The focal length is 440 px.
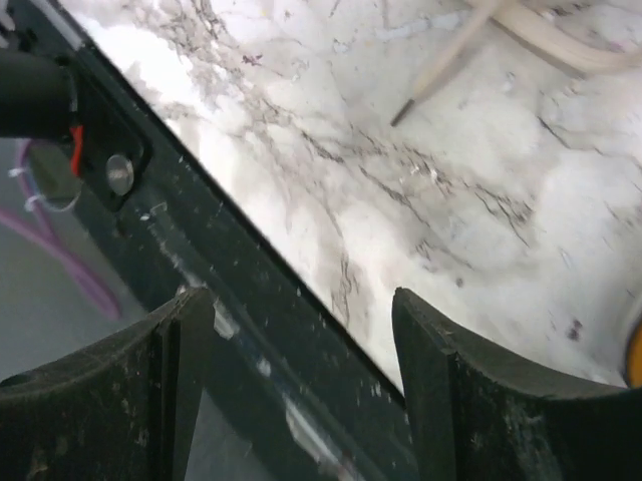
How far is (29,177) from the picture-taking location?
0.398 m

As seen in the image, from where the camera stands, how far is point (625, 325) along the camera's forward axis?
18.3 cm

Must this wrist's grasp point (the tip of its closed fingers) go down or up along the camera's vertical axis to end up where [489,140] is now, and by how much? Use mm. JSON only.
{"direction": "up", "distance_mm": 65}

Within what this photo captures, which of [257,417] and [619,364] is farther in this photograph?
[257,417]

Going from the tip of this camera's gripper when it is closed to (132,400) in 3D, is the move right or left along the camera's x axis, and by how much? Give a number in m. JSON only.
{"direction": "left", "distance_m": 0.031}

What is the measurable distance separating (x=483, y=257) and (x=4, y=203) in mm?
457

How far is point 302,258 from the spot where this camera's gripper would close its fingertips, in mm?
113

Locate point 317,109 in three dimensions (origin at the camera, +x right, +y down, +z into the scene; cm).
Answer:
(-0.2, -7.2, 23.9)

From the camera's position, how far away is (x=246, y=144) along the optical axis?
268 mm

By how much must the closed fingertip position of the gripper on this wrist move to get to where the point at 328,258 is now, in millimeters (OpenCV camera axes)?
(11, -10, 103)

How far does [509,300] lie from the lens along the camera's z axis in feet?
0.676

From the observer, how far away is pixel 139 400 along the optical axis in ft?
0.292

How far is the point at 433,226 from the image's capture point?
0.218 metres

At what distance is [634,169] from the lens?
17.3 cm

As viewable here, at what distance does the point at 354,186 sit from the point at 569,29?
0.382ft

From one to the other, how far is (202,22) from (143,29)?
0.055 meters

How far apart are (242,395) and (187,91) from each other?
21.1cm

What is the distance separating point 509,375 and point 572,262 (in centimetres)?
13.9

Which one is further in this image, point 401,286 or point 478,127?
point 401,286

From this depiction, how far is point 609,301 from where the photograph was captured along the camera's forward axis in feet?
0.606

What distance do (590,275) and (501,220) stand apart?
43 millimetres

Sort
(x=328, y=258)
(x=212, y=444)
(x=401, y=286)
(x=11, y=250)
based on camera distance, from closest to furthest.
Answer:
(x=401, y=286) → (x=328, y=258) → (x=212, y=444) → (x=11, y=250)

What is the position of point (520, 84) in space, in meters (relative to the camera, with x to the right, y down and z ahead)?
(0.086, -0.067, 0.188)

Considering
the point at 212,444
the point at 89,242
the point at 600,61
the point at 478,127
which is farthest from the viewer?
the point at 89,242

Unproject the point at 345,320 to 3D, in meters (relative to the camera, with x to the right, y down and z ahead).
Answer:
(0.014, 0.047, 0.254)

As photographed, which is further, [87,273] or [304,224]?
[87,273]

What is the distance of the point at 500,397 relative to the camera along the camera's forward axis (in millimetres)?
62
